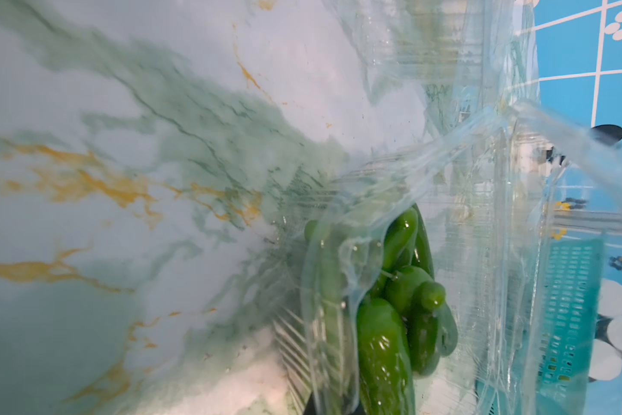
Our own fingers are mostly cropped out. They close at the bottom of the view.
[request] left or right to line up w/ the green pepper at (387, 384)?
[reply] Right
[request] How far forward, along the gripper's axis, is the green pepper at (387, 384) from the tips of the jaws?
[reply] ~1.3cm
